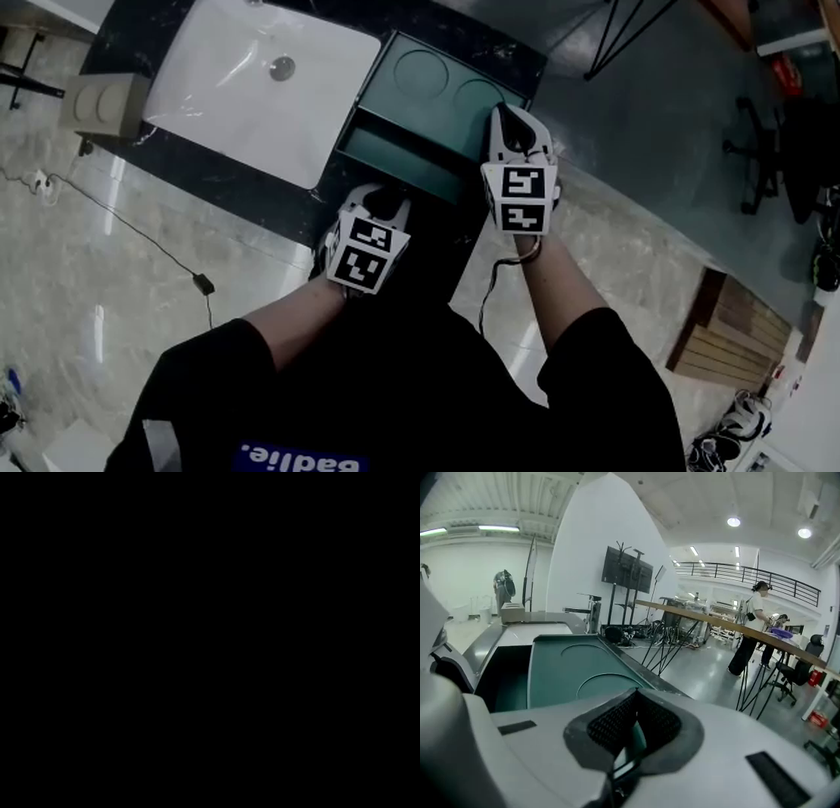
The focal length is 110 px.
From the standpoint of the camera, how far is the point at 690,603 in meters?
2.255

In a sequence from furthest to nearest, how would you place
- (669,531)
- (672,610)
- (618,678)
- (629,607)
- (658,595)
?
1. (669,531)
2. (658,595)
3. (629,607)
4. (672,610)
5. (618,678)

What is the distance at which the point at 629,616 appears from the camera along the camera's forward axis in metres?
2.584

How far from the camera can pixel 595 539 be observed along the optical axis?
1533 millimetres

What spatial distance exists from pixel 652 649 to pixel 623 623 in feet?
2.674

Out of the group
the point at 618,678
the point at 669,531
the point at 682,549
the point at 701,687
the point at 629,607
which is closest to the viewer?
the point at 618,678

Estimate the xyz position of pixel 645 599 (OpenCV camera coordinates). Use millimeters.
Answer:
(393, -1037, 2732)

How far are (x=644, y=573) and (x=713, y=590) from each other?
4.350m

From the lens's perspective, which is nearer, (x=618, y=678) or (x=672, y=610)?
(x=618, y=678)

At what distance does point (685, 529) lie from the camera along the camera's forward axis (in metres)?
3.836

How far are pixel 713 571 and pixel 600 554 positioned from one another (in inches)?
221.43

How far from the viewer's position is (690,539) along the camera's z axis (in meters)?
4.182

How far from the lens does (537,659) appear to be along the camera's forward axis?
158 mm

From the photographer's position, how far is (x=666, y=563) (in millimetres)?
2839

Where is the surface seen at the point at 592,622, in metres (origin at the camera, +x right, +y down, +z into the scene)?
(-0.161, -0.074, 0.471)

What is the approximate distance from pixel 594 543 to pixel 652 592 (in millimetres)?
1815

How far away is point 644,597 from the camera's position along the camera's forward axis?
2.695 m

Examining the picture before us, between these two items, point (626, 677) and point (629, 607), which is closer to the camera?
point (626, 677)

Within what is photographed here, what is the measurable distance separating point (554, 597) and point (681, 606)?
285.5cm

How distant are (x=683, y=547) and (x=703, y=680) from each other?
24.896ft

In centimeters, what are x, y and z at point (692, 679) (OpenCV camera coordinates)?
(82.4, 52.9, 135.6)

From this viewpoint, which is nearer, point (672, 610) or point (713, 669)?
point (672, 610)

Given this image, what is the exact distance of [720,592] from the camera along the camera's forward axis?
14.180 feet
